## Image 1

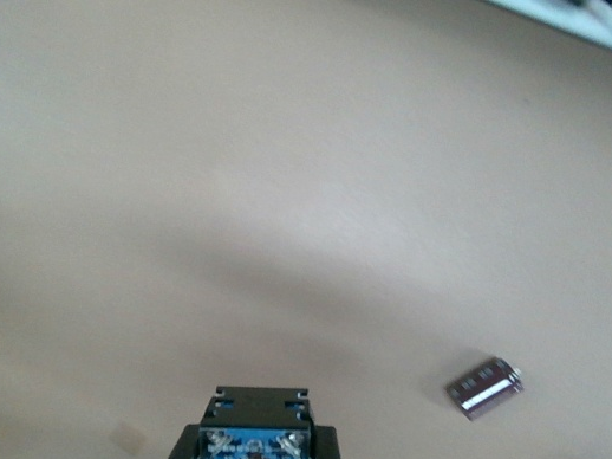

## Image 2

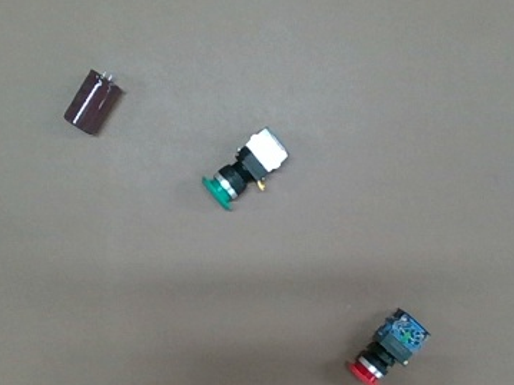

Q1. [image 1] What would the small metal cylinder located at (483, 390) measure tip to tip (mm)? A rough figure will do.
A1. 55 mm

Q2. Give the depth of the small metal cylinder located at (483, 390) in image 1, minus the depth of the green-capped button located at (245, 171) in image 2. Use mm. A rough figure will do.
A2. -143 mm

